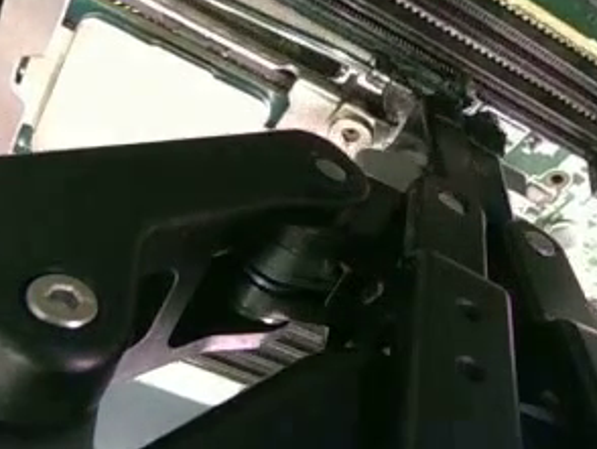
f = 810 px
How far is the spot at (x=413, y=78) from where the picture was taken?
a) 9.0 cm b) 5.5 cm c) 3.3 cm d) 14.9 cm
d) 14.9 cm
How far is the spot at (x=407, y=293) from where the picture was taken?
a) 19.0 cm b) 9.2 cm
b) 9.2 cm
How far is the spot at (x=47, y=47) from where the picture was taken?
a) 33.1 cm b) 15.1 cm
b) 15.1 cm
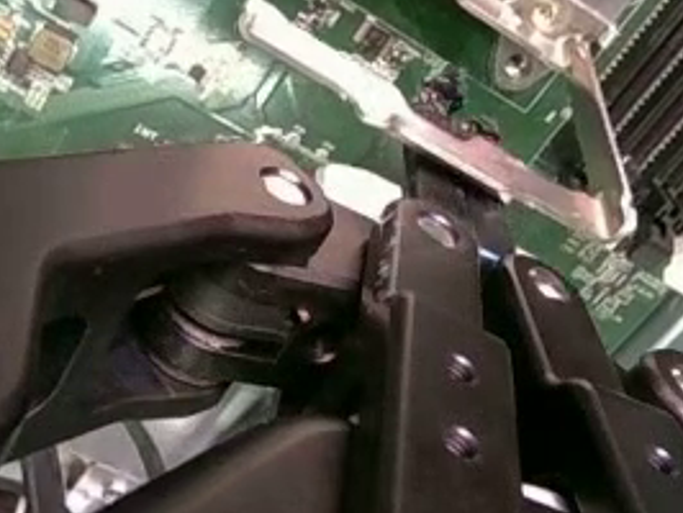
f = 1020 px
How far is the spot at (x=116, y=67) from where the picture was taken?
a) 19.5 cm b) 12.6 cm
a) 19.5 cm
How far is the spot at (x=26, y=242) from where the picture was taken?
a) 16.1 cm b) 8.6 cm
b) 8.6 cm
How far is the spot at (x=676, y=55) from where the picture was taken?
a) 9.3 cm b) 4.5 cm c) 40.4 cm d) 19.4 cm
d) 19.4 cm
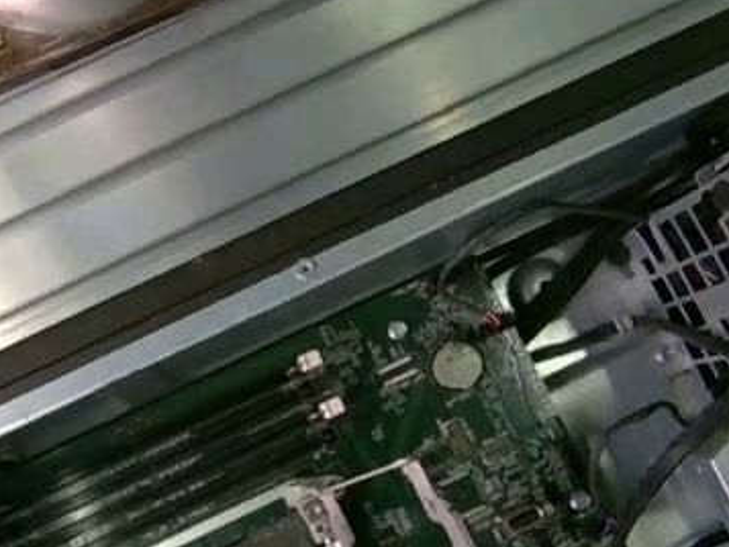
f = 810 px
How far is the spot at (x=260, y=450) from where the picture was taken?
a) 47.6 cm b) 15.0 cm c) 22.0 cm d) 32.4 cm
d) 32.4 cm
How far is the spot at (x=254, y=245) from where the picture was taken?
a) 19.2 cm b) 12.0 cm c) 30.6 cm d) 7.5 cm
a) 19.2 cm
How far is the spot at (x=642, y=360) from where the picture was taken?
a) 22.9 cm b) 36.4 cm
b) 36.4 cm
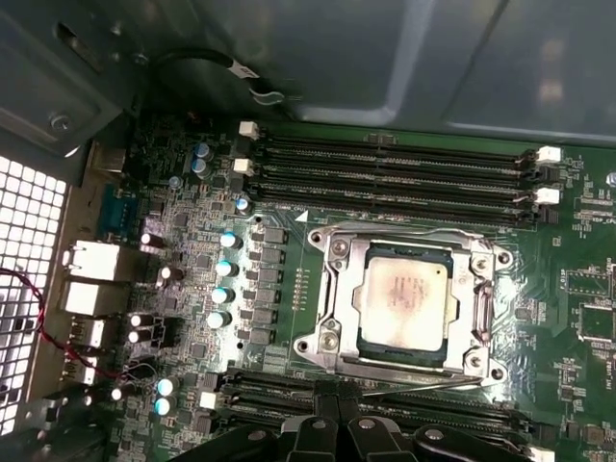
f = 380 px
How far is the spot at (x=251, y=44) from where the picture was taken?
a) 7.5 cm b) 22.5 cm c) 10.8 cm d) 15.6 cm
d) 15.6 cm
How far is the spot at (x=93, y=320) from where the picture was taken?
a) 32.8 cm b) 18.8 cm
b) 18.8 cm
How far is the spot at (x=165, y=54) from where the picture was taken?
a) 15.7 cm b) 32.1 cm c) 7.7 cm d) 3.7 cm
a) 15.7 cm
